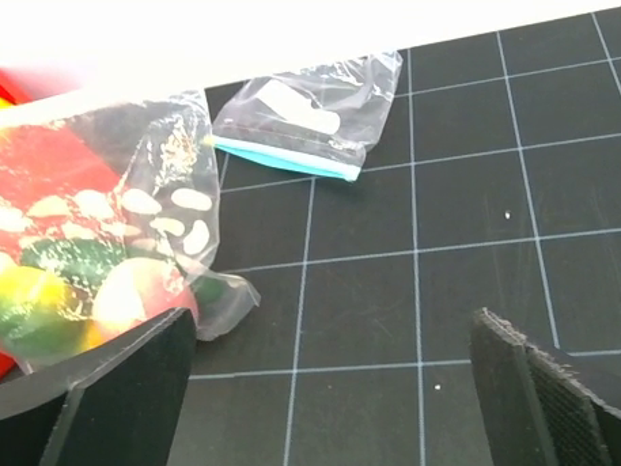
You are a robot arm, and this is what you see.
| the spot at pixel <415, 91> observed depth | 23.6 in |
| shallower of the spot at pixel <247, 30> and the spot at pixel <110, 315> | the spot at pixel <110, 315> |
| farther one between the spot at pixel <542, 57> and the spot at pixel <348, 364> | the spot at pixel <542, 57> |
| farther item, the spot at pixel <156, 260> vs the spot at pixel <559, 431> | the spot at pixel <156, 260> |
